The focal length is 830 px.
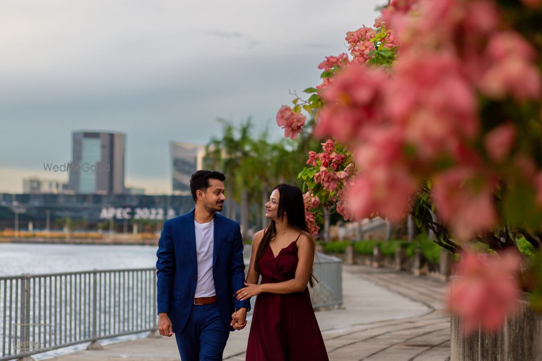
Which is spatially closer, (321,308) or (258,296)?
(258,296)

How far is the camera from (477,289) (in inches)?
55.7

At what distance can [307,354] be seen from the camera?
5777mm

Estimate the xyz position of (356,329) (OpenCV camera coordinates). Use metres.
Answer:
(1.31, 2.28, 12.63)

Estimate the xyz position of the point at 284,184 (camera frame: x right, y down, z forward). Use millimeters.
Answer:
(94, 27, 5883)

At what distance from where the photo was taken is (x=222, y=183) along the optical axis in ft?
19.8

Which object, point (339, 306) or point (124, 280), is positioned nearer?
point (124, 280)

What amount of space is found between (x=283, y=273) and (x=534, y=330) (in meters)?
1.70

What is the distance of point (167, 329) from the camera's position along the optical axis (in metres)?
5.66

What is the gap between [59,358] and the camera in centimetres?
971

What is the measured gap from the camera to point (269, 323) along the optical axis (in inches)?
225

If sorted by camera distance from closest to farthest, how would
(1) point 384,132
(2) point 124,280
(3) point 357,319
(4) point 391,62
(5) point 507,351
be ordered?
(1) point 384,132 < (4) point 391,62 < (5) point 507,351 < (2) point 124,280 < (3) point 357,319

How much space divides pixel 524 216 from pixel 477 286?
23 centimetres

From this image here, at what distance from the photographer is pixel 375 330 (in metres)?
12.4

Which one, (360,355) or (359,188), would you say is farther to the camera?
(360,355)

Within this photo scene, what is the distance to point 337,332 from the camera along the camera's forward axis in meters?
12.4

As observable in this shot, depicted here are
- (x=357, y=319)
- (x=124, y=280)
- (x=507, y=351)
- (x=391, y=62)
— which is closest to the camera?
(x=391, y=62)

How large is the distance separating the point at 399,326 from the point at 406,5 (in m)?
11.4

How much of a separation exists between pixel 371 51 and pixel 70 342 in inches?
266

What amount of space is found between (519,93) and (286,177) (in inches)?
2606

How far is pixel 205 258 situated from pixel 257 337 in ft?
2.16

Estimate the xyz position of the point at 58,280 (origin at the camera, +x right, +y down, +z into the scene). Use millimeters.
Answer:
(-2642, 1239, 10273)

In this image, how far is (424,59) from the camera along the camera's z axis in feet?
4.63
